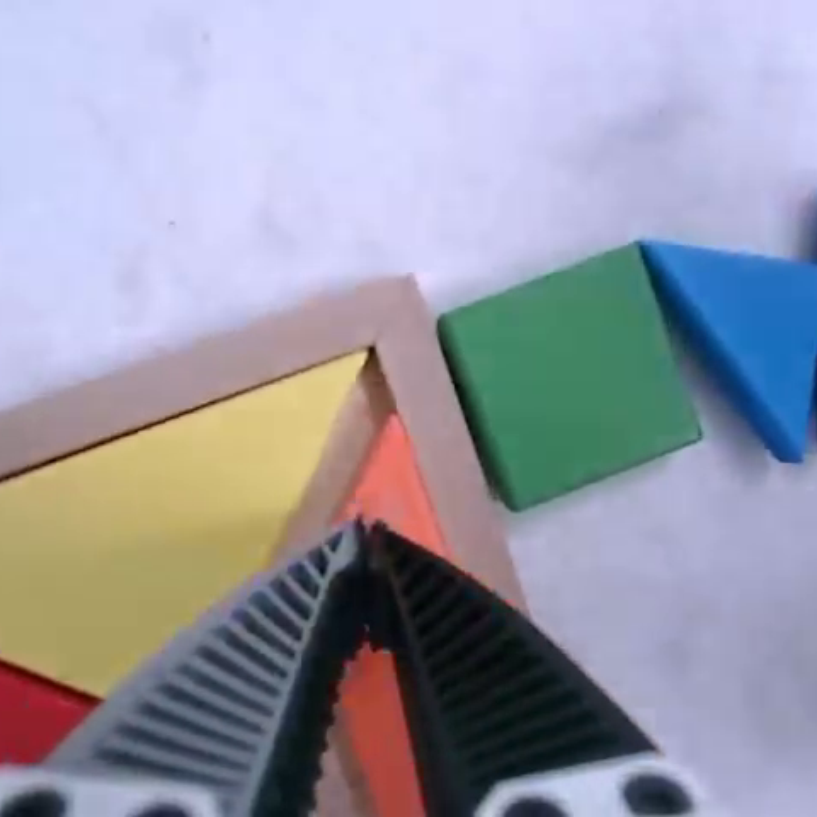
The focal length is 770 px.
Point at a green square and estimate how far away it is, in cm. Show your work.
Pixel: (567, 378)
Edges: (468, 416), (667, 342)
Size in the image = √((667 − 468)² + (416 − 342)²) = 212 px
Actual size ≈ 3.4 cm
Depth = focal length × actual size ÷ size in the image = 770 × 3.4 ÷ 212 = 12.3 cm
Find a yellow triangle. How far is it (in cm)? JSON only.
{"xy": [67, 569], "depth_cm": 11.8}
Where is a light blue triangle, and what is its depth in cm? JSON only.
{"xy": [748, 310], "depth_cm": 12.4}
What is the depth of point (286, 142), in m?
0.12
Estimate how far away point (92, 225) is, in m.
0.12
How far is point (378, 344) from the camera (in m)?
0.12
